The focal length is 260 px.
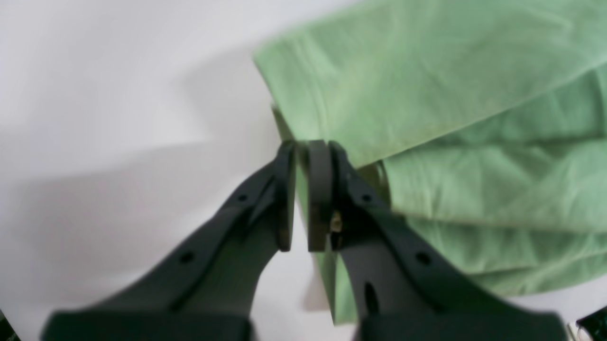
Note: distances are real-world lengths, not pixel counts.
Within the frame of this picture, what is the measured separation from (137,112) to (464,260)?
21.4cm

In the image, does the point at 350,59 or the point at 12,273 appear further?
the point at 12,273

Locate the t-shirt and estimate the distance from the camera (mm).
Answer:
[427, 94], 129 mm

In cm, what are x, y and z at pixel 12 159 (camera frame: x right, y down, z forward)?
(-20.5, -1.0, 17.3)

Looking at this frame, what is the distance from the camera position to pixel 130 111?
0.513 feet

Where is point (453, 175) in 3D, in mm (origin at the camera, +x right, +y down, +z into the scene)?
(75, 1, 134)

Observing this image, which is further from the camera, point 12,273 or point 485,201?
point 12,273

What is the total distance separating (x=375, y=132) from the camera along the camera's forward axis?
13.1 cm

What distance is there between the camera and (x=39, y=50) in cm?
15.0

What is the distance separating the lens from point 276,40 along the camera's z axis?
136 mm

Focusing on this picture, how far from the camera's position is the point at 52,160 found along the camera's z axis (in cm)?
17.2

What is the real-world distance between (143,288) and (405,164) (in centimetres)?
12.1

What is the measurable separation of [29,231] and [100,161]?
9.2 cm

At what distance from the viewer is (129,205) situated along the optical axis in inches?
6.97

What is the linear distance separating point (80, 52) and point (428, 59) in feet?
0.64

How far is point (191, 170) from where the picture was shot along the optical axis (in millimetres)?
165

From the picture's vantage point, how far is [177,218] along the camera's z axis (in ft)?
0.58
